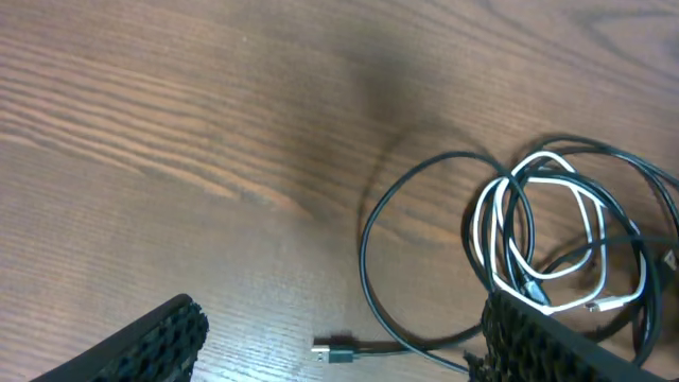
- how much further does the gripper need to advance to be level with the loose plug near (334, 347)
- Around 0.103 m.
